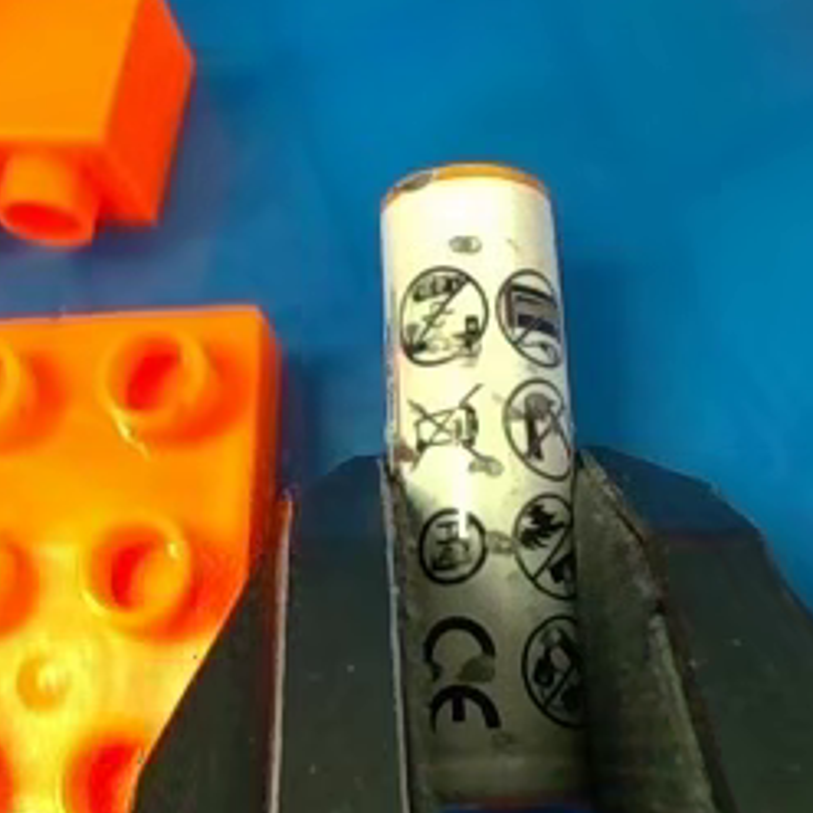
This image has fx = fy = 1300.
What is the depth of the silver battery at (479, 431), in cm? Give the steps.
Actual size ≈ 5.0 cm
Endpoints: (471, 165), (492, 803)
Size in the image = √((492 − 471)² + (803 − 165)²) = 638 px
Distance from the camera = focal length × actual size / size in the image = 1300 × 5.0 / 638 = 10.2 cm
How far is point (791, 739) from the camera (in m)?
0.065
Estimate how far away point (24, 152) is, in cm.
12.6
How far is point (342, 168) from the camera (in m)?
0.135
